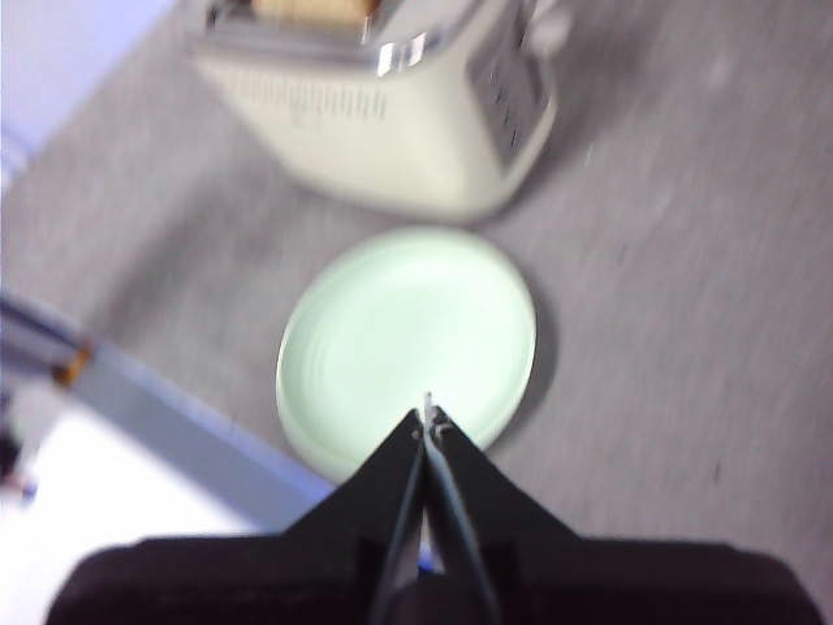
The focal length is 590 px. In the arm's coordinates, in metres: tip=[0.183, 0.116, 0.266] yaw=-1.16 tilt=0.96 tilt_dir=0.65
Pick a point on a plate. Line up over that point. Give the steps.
Plate: pixel (423, 311)
Where the gripper would land: (557, 577)
Gap right in the picture ≈ -0.082 m
Gap up in the picture ≈ 0.188 m
Picture right, in the arm's axes = (cos(yaw), sin(yaw)) = (cos(-1.16), sin(-1.16)) = (0.399, -0.917)
Picture up, in the arm's axes = (-sin(yaw), cos(yaw)) = (0.917, 0.399)
Move = gap right × picture right + gap up × picture up = -0.082 × (0.399, -0.917) + 0.188 × (0.917, 0.399) = (0.140, 0.150) m
New position = tip + move = (0.183, 0.116) + (0.140, 0.150) = (0.323, 0.266) m
Distance to move = √(0.140² + 0.150²) = 0.205 m
Lined up already (within 0.02 m)? 0.205 ≥ 0.02, so no
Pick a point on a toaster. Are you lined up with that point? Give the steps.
Toaster: pixel (414, 111)
Where the gripper would land: (557, 577)
Gap right in the picture ≈ -0.045 m
Gap up in the picture ≈ 0.247 m
Picture right, in the arm's axes = (cos(yaw), sin(yaw)) = (cos(-1.16), sin(-1.16)) = (0.399, -0.917)
Picture up, in the arm's axes = (-sin(yaw), cos(yaw)) = (0.917, 0.399)
Move = gap right × picture right + gap up × picture up = -0.045 × (0.399, -0.917) + 0.247 × (0.917, 0.399) = (0.209, 0.140) m
New position = tip + move = (0.183, 0.116) + (0.209, 0.140) = (0.392, 0.256) m
Distance to move = √(0.209² + 0.140²) = 0.252 m
Lined up (within 0.02 m)? 0.252 ≥ 0.02, so no
